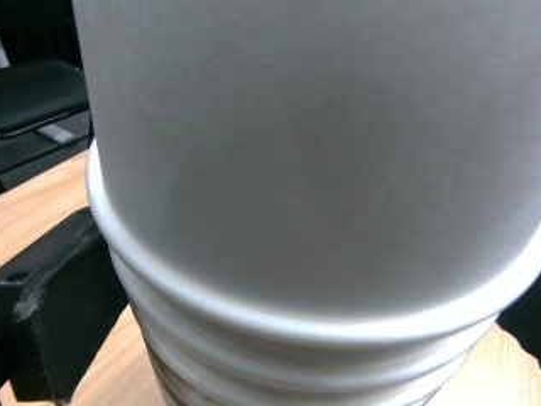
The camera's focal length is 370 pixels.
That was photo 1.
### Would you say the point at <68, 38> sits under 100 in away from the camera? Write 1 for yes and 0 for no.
1

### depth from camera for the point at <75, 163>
Somewhere near 19.4 in.

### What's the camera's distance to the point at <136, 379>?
The point at <136, 379> sits about 11.1 in away.

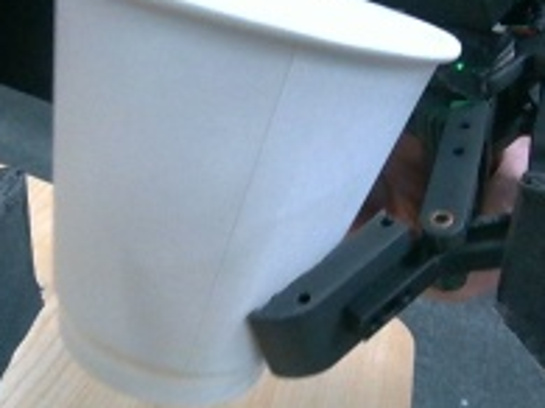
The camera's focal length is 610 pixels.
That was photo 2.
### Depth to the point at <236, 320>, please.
Roughly 5.0 in from the viewpoint.

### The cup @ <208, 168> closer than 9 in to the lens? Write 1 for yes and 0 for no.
1

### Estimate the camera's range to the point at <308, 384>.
14.7 in.

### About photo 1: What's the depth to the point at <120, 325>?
Around 12.4 in.

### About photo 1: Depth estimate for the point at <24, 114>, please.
Looks like 37.0 in.

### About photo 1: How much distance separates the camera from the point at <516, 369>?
It's 11.9 in away.

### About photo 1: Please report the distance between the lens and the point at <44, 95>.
Close to 40.3 in.

